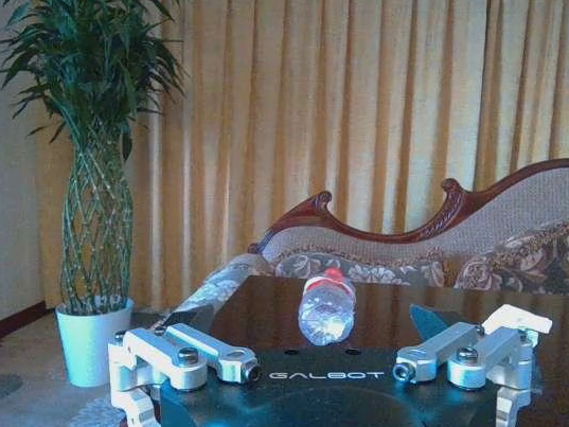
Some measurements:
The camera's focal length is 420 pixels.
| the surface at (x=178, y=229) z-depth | 2.58 m |
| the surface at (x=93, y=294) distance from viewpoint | 1.96 m |
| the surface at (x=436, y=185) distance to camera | 2.34 m |
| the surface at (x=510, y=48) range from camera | 2.25 m |
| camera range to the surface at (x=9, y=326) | 2.43 m |
